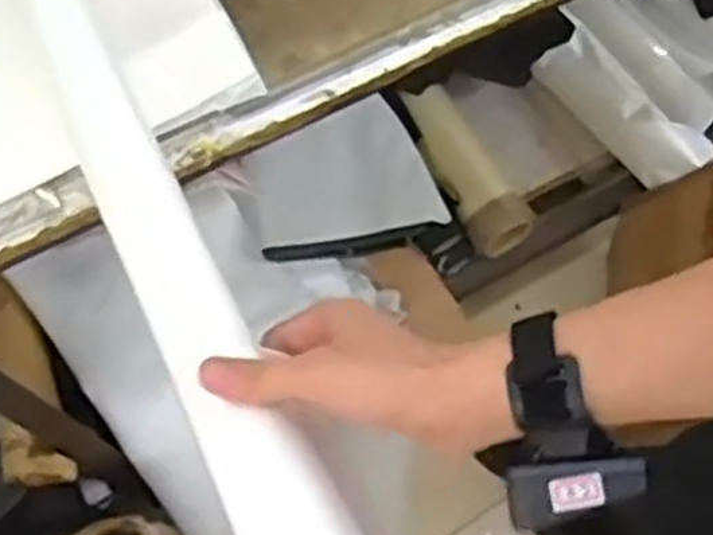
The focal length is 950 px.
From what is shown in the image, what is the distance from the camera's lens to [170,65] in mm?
798

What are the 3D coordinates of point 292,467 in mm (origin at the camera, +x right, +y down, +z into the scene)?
(-30, 98, 492)

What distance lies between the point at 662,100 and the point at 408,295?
56.4 cm

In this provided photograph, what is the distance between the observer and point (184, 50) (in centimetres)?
80.5

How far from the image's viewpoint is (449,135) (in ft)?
4.84

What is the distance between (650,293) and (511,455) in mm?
104

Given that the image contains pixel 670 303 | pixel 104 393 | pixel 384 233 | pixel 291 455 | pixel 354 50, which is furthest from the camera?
pixel 384 233

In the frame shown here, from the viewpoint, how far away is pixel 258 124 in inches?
31.49

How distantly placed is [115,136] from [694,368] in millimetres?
409

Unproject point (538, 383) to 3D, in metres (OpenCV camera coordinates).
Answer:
(0.087, 0.055, 0.452)

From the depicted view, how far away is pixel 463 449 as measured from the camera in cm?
47.8

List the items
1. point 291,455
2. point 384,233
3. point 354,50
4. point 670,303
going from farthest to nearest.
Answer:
point 384,233
point 354,50
point 291,455
point 670,303

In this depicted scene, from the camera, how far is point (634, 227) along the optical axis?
1418 mm

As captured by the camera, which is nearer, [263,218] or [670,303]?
[670,303]

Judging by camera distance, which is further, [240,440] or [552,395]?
[240,440]

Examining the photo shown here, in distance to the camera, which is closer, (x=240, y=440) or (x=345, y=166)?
(x=240, y=440)

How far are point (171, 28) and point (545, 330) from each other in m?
0.48

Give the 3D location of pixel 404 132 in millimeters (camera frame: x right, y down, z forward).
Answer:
(72, -202, 1413)

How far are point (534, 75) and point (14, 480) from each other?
3.088 ft

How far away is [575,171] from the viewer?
151.2 centimetres

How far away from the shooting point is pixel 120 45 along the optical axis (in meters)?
0.79

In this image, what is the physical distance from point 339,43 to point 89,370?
0.63 metres

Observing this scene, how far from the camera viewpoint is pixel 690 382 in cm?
43.0
